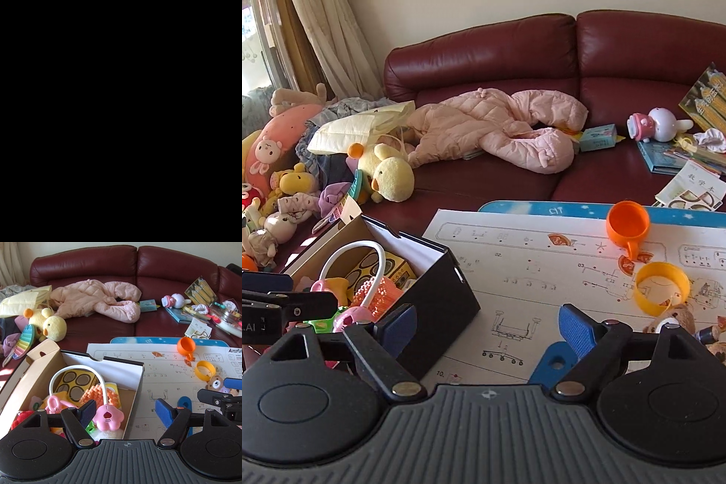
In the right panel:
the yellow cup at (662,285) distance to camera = 13 in
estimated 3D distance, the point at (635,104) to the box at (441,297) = 34 in
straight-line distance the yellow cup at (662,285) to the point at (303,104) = 59 in
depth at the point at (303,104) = 40 in
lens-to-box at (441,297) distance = 12 in
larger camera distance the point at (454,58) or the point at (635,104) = the point at (454,58)
